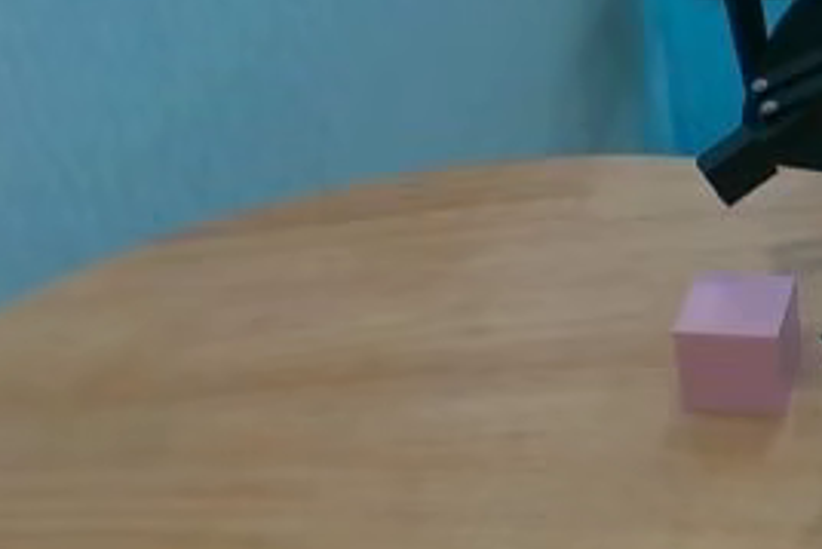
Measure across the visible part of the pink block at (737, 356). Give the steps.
Real size ≈ 4.1 cm
Opposite edges: (737, 274), (737, 412)
Size in pixels = 412 − 274 = 138 px
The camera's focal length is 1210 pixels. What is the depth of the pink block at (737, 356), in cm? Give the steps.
Depth = focal length × real size ÷ size in pixels = 1210 × 4.1 ÷ 138 = 35.9 cm
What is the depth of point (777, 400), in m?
0.35
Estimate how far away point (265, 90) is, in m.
0.77
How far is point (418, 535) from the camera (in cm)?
35.7
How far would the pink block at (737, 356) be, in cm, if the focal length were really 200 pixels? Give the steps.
Depth = focal length × real size ÷ size in pixels = 200 × 4.1 ÷ 138 = 5.9 cm
